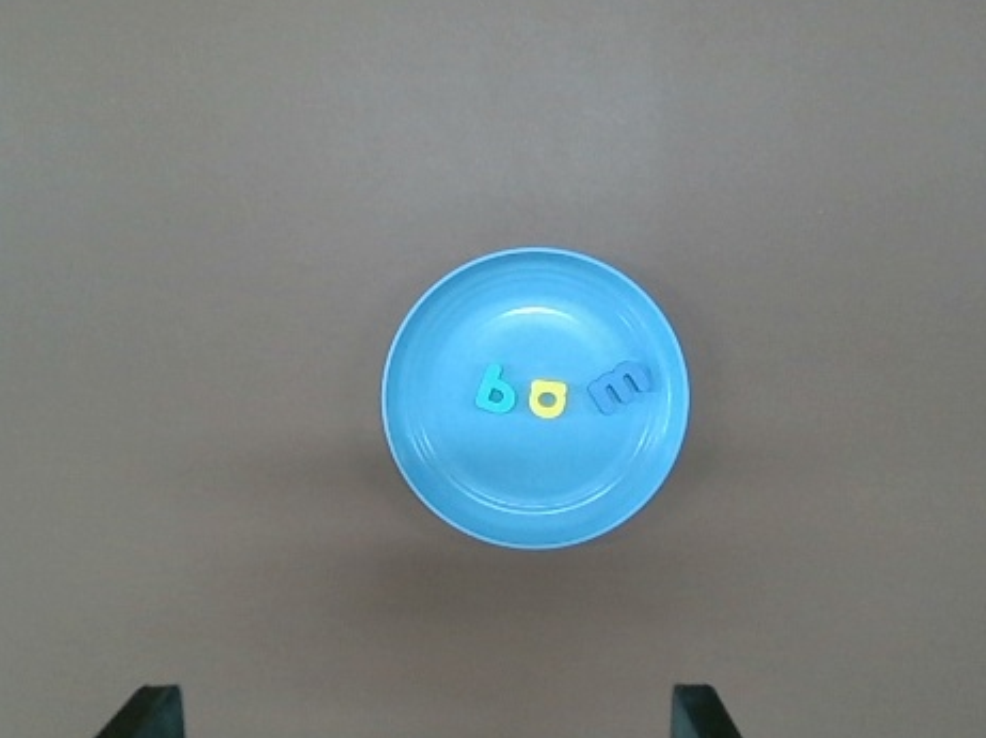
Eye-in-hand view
Tell me the width of the blue plate in the real world.
1. 11.5 cm 2. 19.5 cm
Answer:
2
What distance separates the blue plate from the camera?
1. 38.0 cm 2. 18.5 cm 3. 26.5 cm 4. 54.5 cm
Answer:
4
